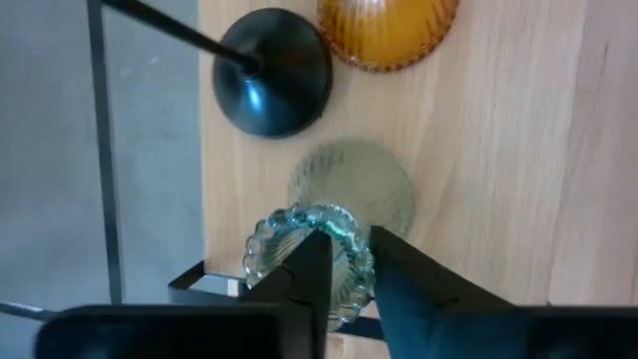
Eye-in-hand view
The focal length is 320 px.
Distance the end effector must still advance to come level with the black candlestick? No need to be exact.
About 7 centimetres
Gripper pointing at the black candlestick with under 3 centimetres of offset from its axis? (yes/no)
No
